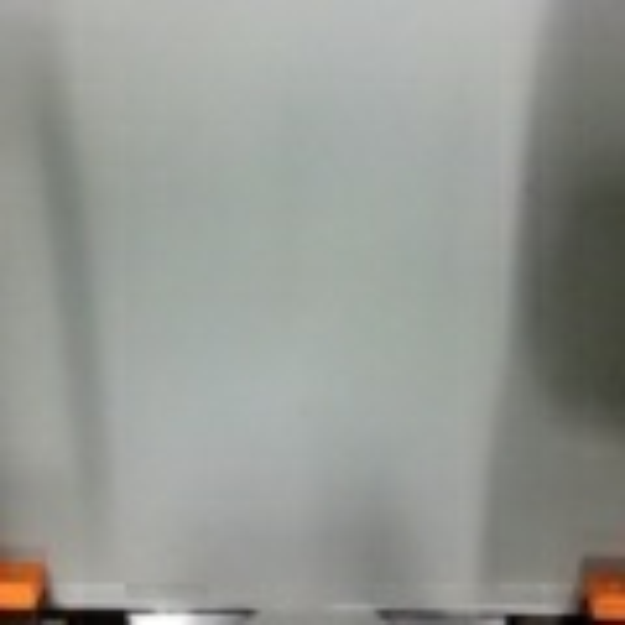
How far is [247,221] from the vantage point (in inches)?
12.62

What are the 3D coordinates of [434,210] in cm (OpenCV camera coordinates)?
(3.9, -5.1, 31.7)

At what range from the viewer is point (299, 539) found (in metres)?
0.38

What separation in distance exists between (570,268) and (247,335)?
0.14m

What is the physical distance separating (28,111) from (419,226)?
157mm

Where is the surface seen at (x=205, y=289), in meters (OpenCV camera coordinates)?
(-0.056, -0.020, 0.332)

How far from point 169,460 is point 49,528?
0.07 m

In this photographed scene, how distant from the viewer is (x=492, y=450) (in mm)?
358

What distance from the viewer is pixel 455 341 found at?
33.7 cm

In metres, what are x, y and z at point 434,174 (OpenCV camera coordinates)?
(0.038, -0.064, 0.311)

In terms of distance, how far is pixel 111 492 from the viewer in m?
0.37

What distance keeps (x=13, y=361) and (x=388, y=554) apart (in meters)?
0.19

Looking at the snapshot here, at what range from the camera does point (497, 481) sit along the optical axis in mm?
365

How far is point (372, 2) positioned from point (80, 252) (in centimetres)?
15.2

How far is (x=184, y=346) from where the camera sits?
0.34 meters

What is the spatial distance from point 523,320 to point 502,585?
13.9 cm

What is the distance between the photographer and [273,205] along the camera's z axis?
1.042ft

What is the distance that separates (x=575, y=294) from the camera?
328 millimetres
